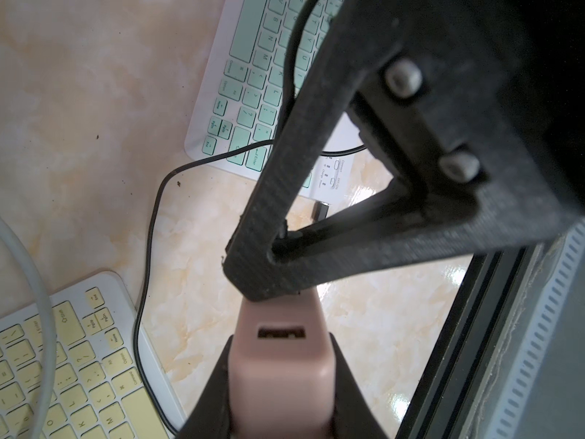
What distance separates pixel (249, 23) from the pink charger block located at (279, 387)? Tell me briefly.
approx 0.253 metres
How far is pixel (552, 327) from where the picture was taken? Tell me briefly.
Estimated at 0.314 metres.
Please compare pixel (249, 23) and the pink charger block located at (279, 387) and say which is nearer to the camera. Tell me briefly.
Looks like the pink charger block located at (279, 387).
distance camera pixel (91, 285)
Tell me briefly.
Approximately 0.181 metres.
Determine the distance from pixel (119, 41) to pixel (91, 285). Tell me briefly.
Looks like 0.184 metres.
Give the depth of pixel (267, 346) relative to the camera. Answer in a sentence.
It's about 0.061 metres away.
